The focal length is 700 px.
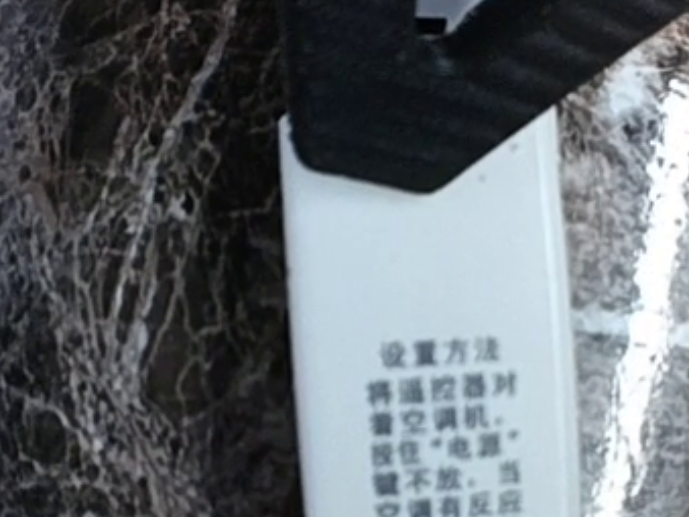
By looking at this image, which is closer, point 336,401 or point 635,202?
point 336,401

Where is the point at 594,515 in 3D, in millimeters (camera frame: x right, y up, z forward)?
(38, -38, 95)

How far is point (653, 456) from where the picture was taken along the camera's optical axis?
9.6 centimetres

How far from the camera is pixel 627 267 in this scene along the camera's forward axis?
9.8 cm

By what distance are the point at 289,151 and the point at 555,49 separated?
2.8 cm

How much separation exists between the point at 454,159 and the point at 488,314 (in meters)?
0.01

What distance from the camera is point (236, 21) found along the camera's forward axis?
0.10 m

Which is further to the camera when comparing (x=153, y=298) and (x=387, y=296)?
(x=153, y=298)

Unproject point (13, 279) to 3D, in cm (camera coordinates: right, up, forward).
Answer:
(-5.0, -0.2, 9.7)

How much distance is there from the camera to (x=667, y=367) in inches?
3.82

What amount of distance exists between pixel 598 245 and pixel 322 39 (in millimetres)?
62

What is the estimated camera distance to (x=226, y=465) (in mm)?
95

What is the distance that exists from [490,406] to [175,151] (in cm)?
5.9

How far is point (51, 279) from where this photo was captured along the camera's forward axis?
0.319 ft

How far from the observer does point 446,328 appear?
6.7 centimetres

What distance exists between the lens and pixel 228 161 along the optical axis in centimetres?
9.9

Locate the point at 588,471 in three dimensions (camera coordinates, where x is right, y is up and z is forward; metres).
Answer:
(0.036, -0.031, 0.096)

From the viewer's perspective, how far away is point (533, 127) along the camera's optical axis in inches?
2.76
